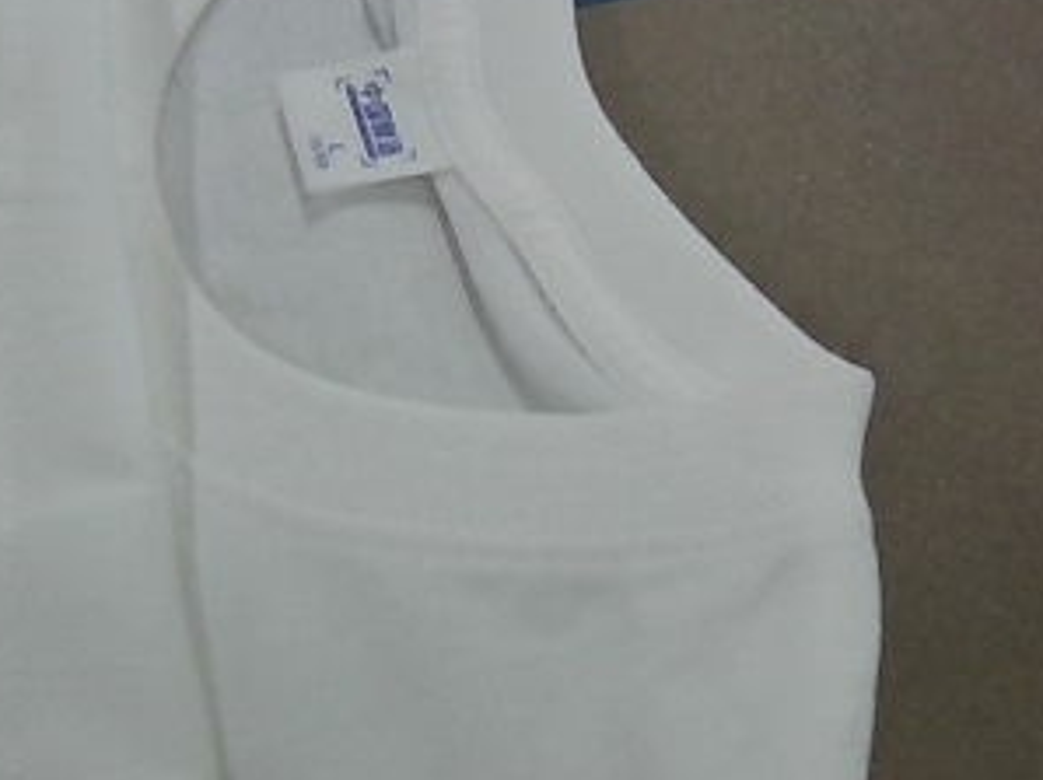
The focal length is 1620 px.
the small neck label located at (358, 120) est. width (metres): 0.024
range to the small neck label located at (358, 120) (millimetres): 281
